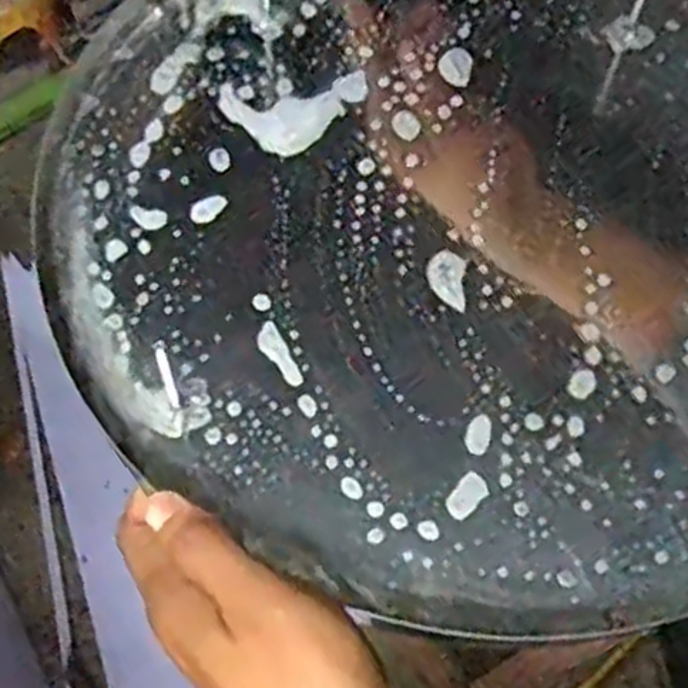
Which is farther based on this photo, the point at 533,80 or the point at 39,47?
the point at 39,47

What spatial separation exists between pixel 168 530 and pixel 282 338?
106mm

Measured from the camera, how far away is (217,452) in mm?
393

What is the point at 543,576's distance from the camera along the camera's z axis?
1.226 ft

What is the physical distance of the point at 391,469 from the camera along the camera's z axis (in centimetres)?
39.2

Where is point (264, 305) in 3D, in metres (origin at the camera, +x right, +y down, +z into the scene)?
(-0.036, -0.018, 0.421)

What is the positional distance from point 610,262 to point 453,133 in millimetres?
100

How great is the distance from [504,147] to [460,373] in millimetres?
125

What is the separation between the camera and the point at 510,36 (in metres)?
0.491

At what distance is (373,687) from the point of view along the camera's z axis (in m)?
0.321

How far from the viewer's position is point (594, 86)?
480mm

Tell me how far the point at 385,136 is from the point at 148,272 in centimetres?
13.7

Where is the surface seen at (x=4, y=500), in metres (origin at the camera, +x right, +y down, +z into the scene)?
(-0.373, 0.172, 1.008)

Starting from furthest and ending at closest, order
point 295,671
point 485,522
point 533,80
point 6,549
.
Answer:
point 6,549 > point 533,80 > point 485,522 > point 295,671

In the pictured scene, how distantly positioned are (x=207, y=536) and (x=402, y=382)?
0.114 m

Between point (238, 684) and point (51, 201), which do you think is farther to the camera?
point (51, 201)

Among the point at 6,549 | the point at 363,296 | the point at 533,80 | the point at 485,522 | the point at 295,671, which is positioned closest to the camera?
the point at 295,671

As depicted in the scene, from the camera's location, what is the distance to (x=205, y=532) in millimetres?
342

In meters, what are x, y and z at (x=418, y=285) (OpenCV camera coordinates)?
(0.034, -0.027, 0.428)

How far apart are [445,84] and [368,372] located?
6.55 inches

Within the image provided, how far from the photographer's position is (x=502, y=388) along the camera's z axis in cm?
40.7

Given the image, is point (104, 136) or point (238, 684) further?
point (104, 136)

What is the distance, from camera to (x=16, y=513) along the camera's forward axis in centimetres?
101.0
